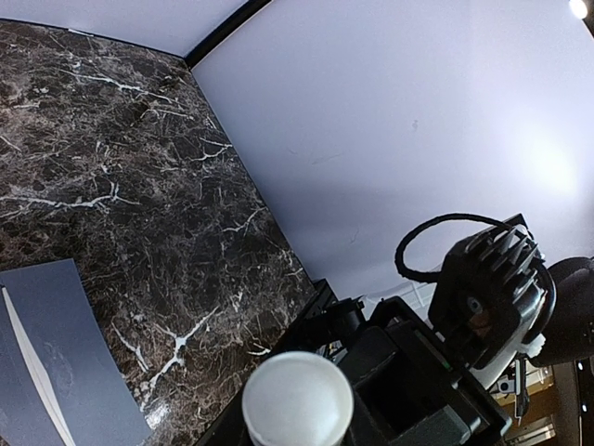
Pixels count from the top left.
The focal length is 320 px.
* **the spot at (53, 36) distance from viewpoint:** 39.0 cm
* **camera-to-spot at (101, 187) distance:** 38.9 cm
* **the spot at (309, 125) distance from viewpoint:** 75.9 cm
